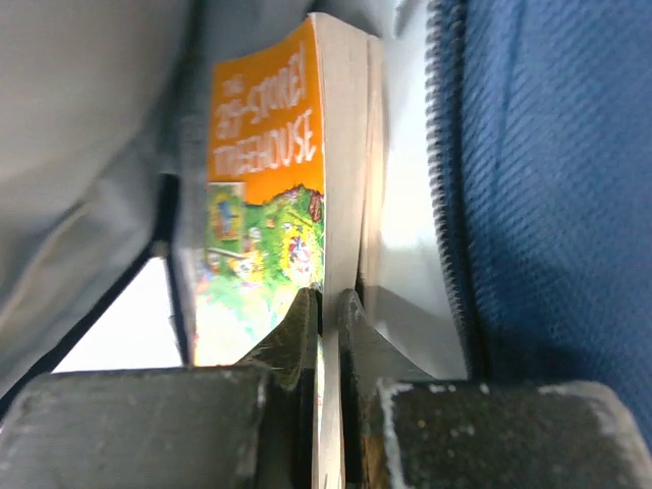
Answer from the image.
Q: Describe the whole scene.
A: A gripper with two dark fingers is closed around or reaching for a book standing upright inside what looks like a fabric bag or case. The book has an orange and green illustrated cover. Grey fabric is on the left, and dark blue textured material with a zip along its edge is on the right.
Q: please estimate depth for pixel column 518, row 361
A: Around 9.9 centimeters
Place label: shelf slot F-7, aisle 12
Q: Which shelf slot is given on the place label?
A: The shelf slot is F-7.
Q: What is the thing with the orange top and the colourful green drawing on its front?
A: It is a book with Treehouse in its title.
Q: How far from pixel column 415, row 120 is the orange book @ column 265, row 153?
A: Around 6.1 centimeters
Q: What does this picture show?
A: It shows a dark two-fingered gripper at an illustrated book inside what looks like a zipped fabric bag.
